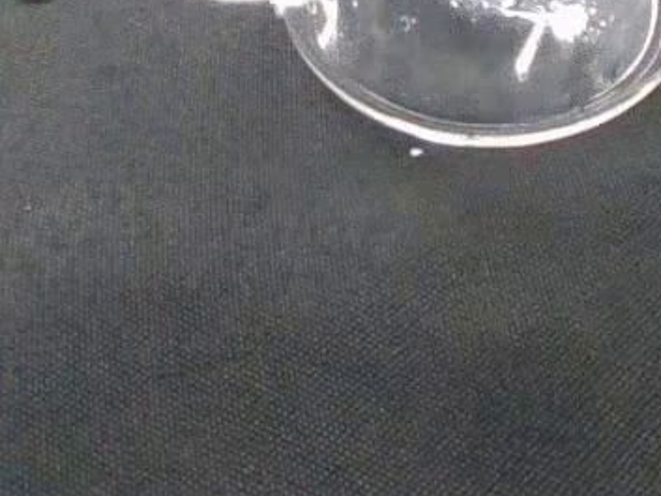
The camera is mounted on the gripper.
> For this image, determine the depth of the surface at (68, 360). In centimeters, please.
The surface at (68, 360) has a depth from the camera of 14.6 centimeters.
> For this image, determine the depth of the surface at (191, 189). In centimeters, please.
The surface at (191, 189) has a depth from the camera of 15.9 centimeters.
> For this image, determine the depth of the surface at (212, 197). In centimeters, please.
The surface at (212, 197) has a depth from the camera of 15.8 centimeters.
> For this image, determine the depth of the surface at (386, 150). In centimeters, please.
The surface at (386, 150) has a depth from the camera of 16.1 centimeters.
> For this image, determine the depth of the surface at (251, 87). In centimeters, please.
The surface at (251, 87) has a depth from the camera of 16.8 centimeters.
